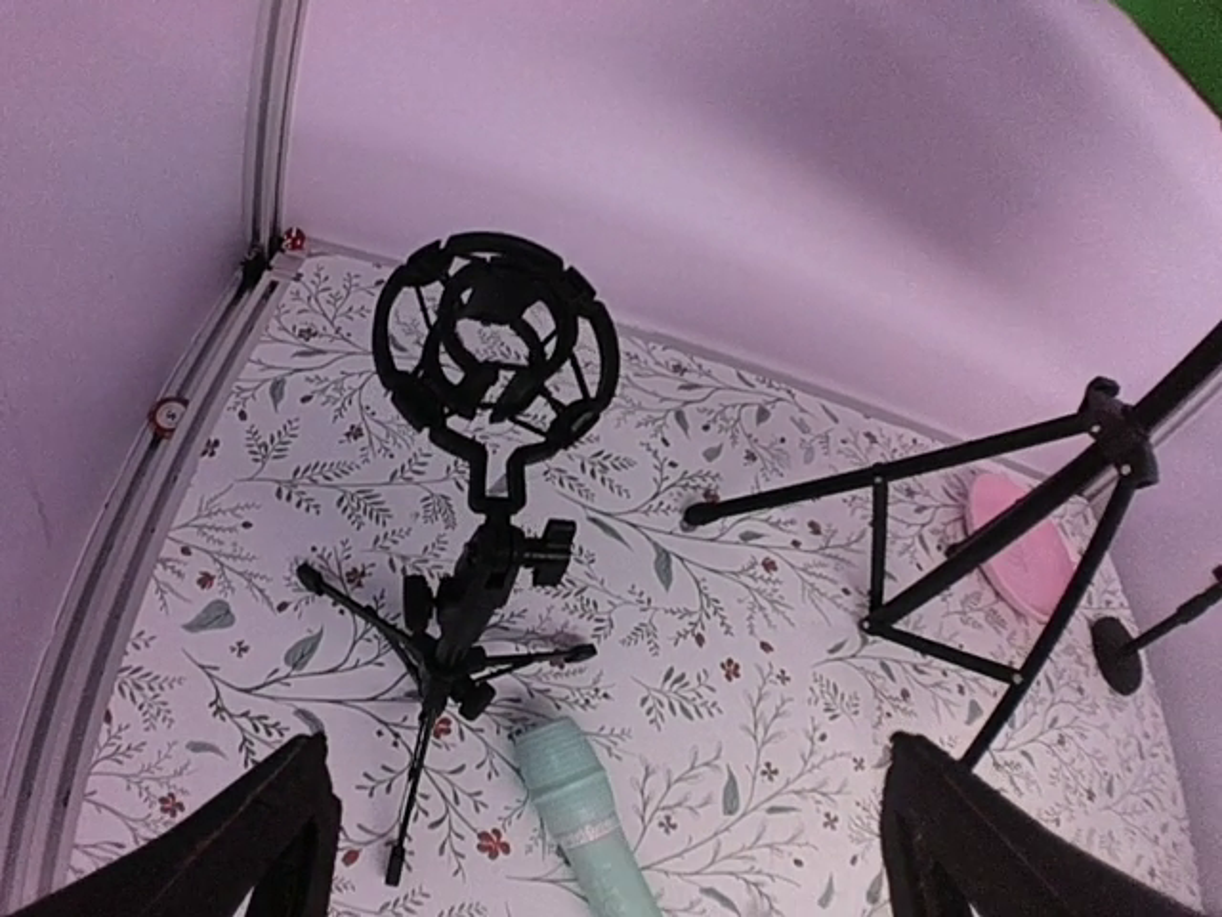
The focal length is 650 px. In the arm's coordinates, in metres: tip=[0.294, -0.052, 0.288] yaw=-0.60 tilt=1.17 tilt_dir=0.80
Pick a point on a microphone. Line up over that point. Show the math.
Microphone: at (562, 772)
Spot straight below the gripper: (413, 858)
Gap right in the picture ≈ 0.071 m
Gap up in the picture ≈ 0.052 m
Picture right, in the arm's axes = (cos(yaw), sin(yaw)) = (cos(-0.60), sin(-0.60)) = (0.825, -0.565)
Picture up, in the arm's axes = (-sin(yaw), cos(yaw)) = (0.565, 0.825)
Move = gap right * picture right + gap up * picture up = 0.071 * (0.825, -0.565) + 0.052 * (0.565, 0.825) = (0.088, 0.003) m
Goal = tip + move = (0.294, -0.052) + (0.088, 0.003) = (0.382, -0.049) m
Distance to move = sqrt(0.088^2 + 0.003^2) = 0.088 m
Already lined up (within 0.02 m)? 0.088 >= 0.02, so no
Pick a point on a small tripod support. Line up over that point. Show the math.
Small tripod support: at (447, 673)
Spot straight below the gripper: (413, 858)
Gap right in the picture ≈ -0.001 m
Gap up in the picture ≈ 0.087 m
Picture right, in the arm's axes = (cos(yaw), sin(yaw)) = (cos(-0.60), sin(-0.60)) = (0.825, -0.565)
Picture up, in the arm's axes = (-sin(yaw), cos(yaw)) = (0.565, 0.825)
Move = gap right * picture right + gap up * picture up = -0.001 * (0.825, -0.565) + 0.087 * (0.565, 0.825) = (0.048, 0.072) m
Goal = tip + move = (0.294, -0.052) + (0.048, 0.072) = (0.342, 0.020) m
Distance to move = sqrt(0.048^2 + 0.072^2) = 0.087 m
Already lined up (within 0.02 m)? 0.087 >= 0.02, so no
